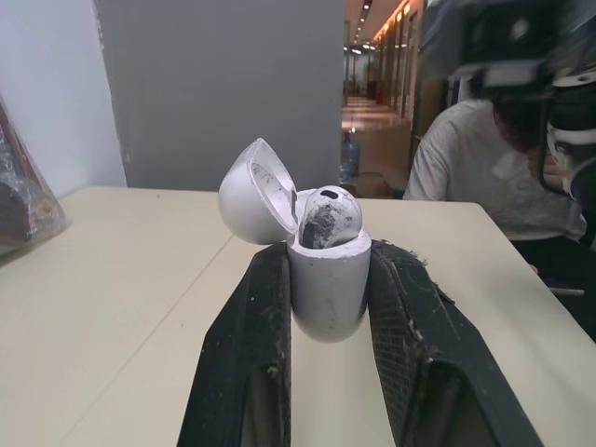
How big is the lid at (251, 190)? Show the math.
Real size ≈ 2.2 cm
Endpoints: (234, 163), (282, 239)
Apparent size = √((282 − 234)² + (239 − 163)²) = 90 px
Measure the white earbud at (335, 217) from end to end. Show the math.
Real size ≈ 1.4 cm
Endpoints: (304, 217), (361, 217)
Apparent size = 361 − 304 = 57 px
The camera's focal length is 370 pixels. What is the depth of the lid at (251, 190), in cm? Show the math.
Depth = focal length × real size ÷ apparent size = 370 × 2.2 ÷ 90 = 9.0 cm
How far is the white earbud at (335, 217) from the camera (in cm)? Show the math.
Depth = focal length × real size ÷ apparent size = 370 × 1.4 ÷ 57 = 9.1 cm
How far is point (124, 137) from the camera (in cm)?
80.9
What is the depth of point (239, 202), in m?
0.085
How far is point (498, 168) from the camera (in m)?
0.879
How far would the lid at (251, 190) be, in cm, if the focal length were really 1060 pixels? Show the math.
Depth = focal length × real size ÷ apparent size = 1060 × 2.2 ÷ 90 = 25.9 cm
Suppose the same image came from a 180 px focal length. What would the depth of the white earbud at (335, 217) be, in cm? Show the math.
Depth = focal length × real size ÷ apparent size = 180 × 1.4 ÷ 57 = 4.4 cm
